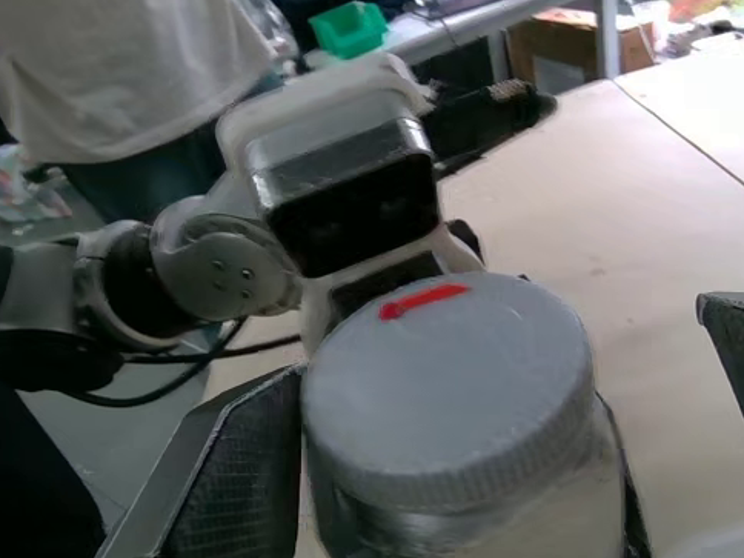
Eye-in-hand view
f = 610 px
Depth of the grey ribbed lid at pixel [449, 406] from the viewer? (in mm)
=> 87 mm.
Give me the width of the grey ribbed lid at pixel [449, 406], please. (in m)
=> 0.044 m.
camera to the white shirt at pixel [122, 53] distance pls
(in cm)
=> 92.7 cm.
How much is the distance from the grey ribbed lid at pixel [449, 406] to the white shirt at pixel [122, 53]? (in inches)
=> 42.3 in.
